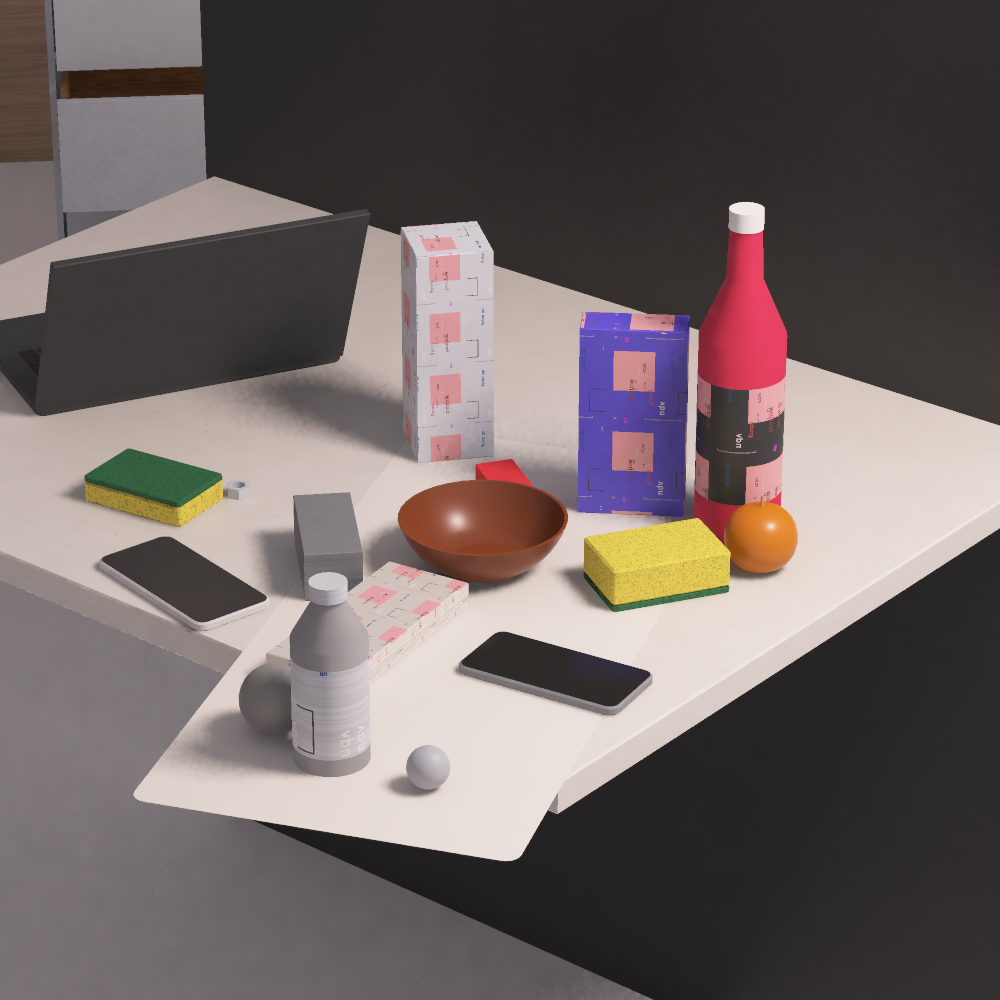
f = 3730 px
What is the Euclidean distance between the phone at (556, 673) and the nut at (238, 490), in feet? Return JSON.
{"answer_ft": 1.4}
What size is the sponge at (153, 487) along its longest edge, in feet? Return JSON.
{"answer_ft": 0.4}
How far would I have to move to get from the sponge at (153, 487) to the bottle at (740, 383) in a straight line, in feet? Return JSON.
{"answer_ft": 1.7}
Say the depth of the nut. Use feet. Return JSON.
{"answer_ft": 10.9}
